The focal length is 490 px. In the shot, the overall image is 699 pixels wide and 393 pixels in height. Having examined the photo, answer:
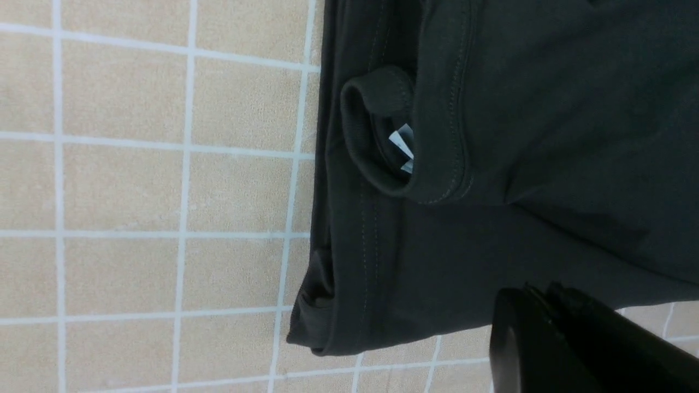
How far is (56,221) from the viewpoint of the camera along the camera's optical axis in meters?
0.202

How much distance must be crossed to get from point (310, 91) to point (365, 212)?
6.0 centimetres

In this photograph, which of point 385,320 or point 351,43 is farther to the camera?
point 385,320

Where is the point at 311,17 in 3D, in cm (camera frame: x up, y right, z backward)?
(7.9, -1.7, -21.2)

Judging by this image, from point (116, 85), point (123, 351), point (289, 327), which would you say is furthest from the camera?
point (289, 327)

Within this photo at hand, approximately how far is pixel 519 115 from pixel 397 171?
59 millimetres

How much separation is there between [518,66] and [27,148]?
20.6 centimetres

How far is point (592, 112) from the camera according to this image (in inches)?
9.11

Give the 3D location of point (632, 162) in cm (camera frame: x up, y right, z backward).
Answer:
(1.9, 13.3, -23.6)

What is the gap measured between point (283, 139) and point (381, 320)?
0.318ft

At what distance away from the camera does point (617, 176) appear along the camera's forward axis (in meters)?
0.230

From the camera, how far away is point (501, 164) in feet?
0.682

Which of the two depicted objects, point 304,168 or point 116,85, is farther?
point 304,168

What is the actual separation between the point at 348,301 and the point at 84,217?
116 millimetres

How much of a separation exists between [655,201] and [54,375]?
0.966 ft

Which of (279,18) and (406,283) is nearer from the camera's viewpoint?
(279,18)

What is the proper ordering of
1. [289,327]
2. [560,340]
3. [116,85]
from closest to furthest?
1. [560,340]
2. [116,85]
3. [289,327]

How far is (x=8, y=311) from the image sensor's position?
205 millimetres

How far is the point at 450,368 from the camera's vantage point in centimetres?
30.1

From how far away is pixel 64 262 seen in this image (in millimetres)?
207

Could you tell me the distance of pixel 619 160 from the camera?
0.756ft

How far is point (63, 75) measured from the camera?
0.188 m

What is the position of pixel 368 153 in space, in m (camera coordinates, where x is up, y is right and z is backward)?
(0.022, 0.007, -0.216)
